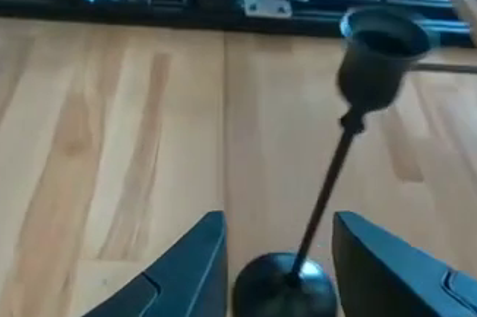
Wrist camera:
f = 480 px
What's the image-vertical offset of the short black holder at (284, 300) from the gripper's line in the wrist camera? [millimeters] 132 mm down
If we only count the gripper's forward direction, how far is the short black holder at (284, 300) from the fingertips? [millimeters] 150 mm
